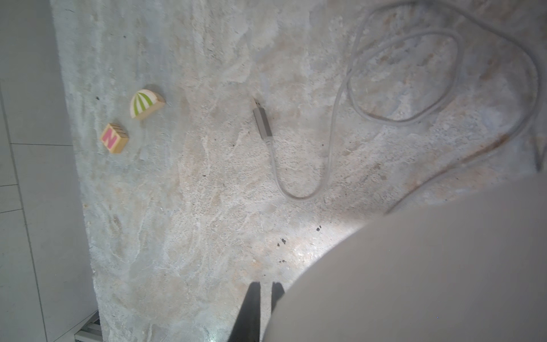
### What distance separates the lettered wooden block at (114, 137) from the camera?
About 27.7 cm

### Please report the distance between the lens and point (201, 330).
About 30.1 cm

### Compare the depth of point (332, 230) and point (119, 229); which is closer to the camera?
Point (332, 230)

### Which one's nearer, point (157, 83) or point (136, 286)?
Point (157, 83)

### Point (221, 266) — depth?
About 27.5 cm

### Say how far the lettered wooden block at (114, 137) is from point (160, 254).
About 17.7 cm

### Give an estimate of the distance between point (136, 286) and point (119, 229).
About 9.6 cm

